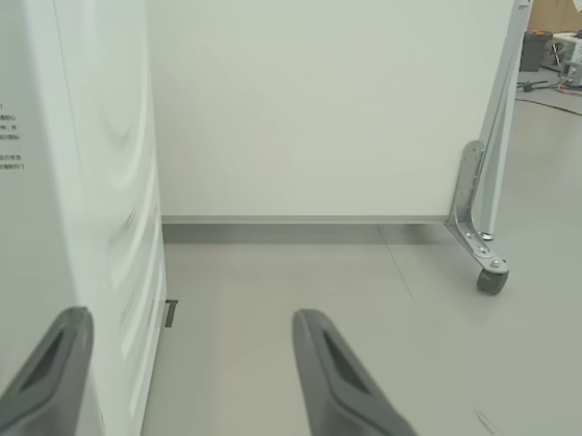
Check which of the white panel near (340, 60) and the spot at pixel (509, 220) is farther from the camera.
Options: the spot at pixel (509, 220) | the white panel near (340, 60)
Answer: the spot at pixel (509, 220)
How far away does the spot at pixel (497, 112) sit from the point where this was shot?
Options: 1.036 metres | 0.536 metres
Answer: 1.036 metres
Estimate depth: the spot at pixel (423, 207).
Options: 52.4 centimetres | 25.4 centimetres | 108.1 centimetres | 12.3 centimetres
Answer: 108.1 centimetres
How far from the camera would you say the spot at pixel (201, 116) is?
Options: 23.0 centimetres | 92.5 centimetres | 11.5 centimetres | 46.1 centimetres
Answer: 92.5 centimetres
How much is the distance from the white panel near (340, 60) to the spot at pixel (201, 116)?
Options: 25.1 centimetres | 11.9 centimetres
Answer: 25.1 centimetres
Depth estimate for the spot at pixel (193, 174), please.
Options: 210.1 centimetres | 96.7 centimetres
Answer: 96.7 centimetres
